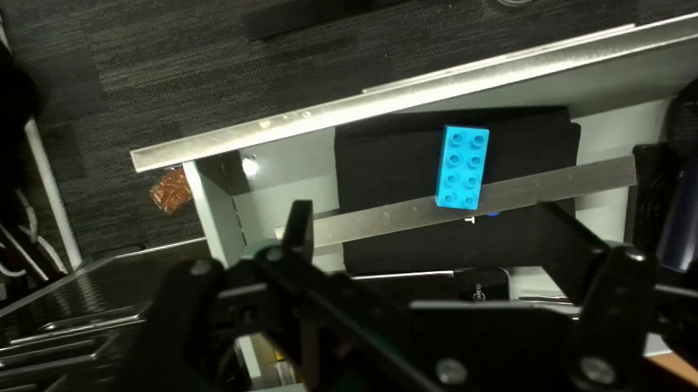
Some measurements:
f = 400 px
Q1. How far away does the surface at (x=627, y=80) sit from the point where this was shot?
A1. 355 millimeters

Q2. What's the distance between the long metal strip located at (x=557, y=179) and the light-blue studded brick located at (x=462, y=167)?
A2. 90 millimeters

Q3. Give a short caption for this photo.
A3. Robot gripper above an open drawer

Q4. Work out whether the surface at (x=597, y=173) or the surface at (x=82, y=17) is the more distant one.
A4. the surface at (x=82, y=17)

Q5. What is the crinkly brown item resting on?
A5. The dark carpeted floor

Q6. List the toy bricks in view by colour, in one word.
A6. Blue

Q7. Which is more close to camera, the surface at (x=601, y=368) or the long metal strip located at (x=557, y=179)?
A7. the surface at (x=601, y=368)

